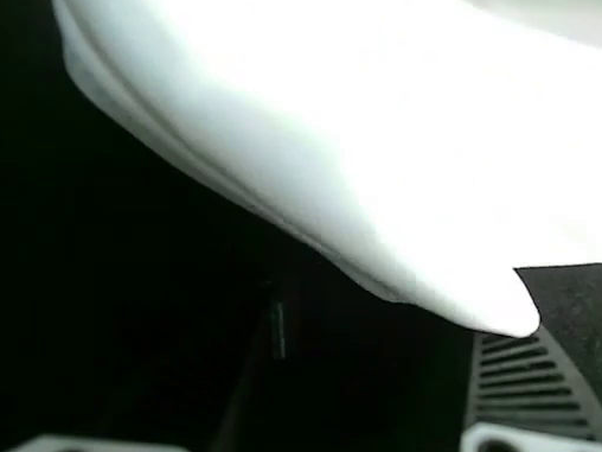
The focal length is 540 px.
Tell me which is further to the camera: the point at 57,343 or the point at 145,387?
the point at 57,343

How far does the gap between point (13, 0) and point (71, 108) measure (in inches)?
0.96

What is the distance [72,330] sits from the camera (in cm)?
15.6

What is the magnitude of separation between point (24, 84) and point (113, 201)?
33 millimetres

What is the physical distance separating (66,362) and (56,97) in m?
0.081

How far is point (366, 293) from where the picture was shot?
14.3cm

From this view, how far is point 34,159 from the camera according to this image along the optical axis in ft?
0.428

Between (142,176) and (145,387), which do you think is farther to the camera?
(142,176)

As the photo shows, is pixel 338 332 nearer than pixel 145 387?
No

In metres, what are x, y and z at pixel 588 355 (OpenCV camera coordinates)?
(0.079, 0.035, 0.148)

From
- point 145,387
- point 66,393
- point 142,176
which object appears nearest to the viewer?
point 145,387

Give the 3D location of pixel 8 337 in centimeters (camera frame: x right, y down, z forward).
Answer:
(-8.4, 3.2, 15.9)

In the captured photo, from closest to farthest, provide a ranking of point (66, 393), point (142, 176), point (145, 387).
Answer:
point (145, 387) → point (142, 176) → point (66, 393)

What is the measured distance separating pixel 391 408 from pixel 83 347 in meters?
0.091

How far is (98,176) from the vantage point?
0.132 meters

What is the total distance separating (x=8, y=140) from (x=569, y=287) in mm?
142

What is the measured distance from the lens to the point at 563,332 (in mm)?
145

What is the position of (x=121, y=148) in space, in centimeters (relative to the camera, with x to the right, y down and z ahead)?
(-4.2, -1.8, 12.8)

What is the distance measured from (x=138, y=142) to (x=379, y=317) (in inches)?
3.01

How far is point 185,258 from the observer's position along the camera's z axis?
0.465 feet

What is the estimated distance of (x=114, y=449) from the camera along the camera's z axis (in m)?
0.079

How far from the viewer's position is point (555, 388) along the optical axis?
0.091 m

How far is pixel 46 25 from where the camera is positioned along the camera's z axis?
4.52 inches
